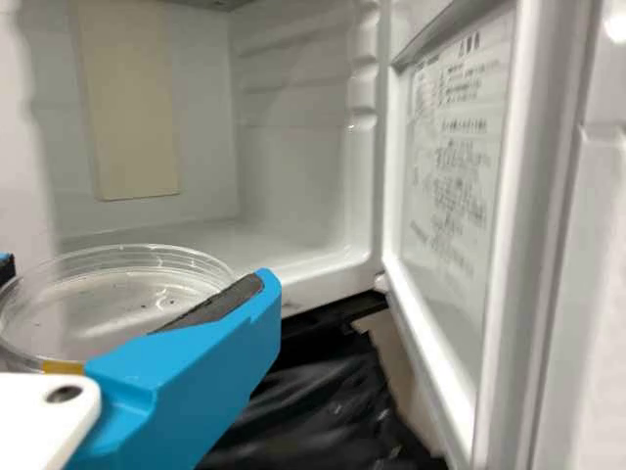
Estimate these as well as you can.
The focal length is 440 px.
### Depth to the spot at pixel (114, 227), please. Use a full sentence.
The depth of the spot at pixel (114, 227) is 0.532 metres.

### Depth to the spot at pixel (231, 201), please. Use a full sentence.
The depth of the spot at pixel (231, 201) is 0.608 metres.

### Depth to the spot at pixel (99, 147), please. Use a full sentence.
The depth of the spot at pixel (99, 147) is 0.499 metres.

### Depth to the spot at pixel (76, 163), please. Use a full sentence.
The depth of the spot at pixel (76, 163) is 0.489 metres.

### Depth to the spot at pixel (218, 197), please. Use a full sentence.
The depth of the spot at pixel (218, 197) is 0.596 metres.

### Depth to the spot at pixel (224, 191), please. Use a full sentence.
The depth of the spot at pixel (224, 191) is 0.599 metres.

